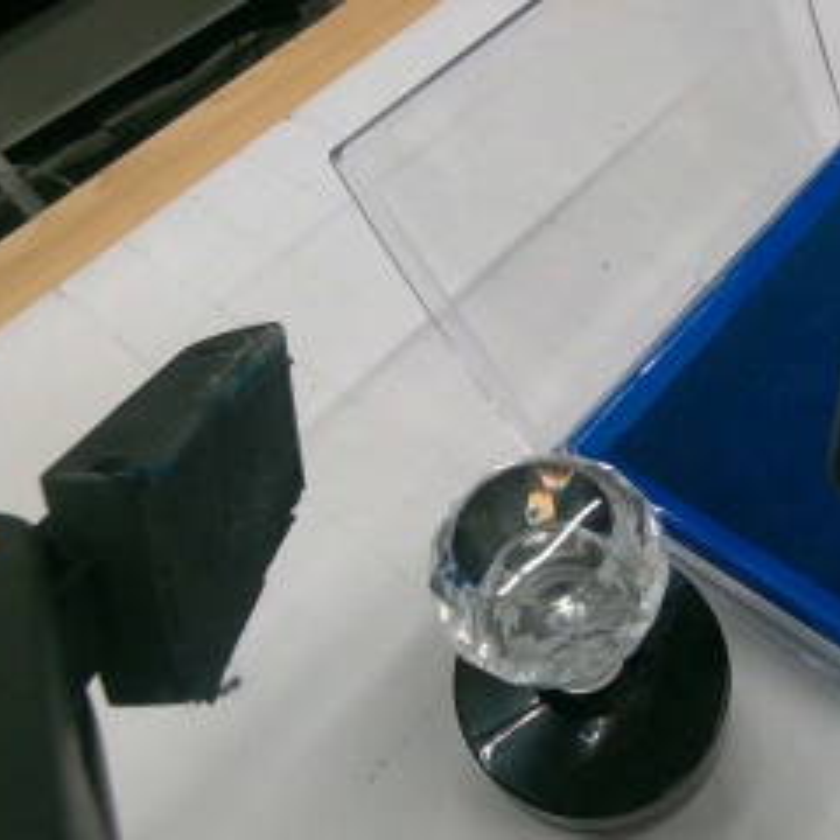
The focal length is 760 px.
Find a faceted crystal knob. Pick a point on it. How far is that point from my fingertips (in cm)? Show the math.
Where the fingertips would meet: pixel (563, 388), depth ~ 10.8 cm
Faceted crystal knob: pixel (547, 551), depth ~ 10.5 cm
Forward = object depth - fingertip depth = 10.5 - 10.8 = -0.3 cm
Right of the fingertips ~ -0.2 cm
Down from the fingertips ~ 2.3 cm
Distance = sqrt(forward**2 + right**2 + down**2) = sqrt((-0.3)**2 + (-0.2)**2 + 2.3**2) = 2.3 cm
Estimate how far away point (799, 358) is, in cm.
18.4
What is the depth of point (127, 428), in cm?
7.6
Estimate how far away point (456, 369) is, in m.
0.225
